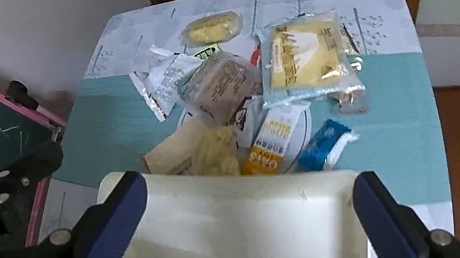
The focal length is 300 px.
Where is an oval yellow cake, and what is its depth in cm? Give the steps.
Position in the image: (212, 29)
Endpoints: (181, 38), (242, 22)
Apparent span = sqrt((242 - 181)^2 + (38 - 22)^2) = 63 px
Real span ≈ 11.3 cm
Depth = focal length * real span / apparent span = 300 * 11.3 / 63 = 53.8 cm
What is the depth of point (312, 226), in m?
0.334
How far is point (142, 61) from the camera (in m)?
0.571
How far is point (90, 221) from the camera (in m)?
0.078
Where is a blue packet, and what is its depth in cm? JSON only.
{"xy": [326, 143], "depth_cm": 36.2}
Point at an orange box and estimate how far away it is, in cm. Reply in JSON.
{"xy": [274, 143], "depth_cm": 38.5}
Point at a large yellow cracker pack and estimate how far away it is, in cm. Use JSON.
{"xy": [306, 56], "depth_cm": 39.4}
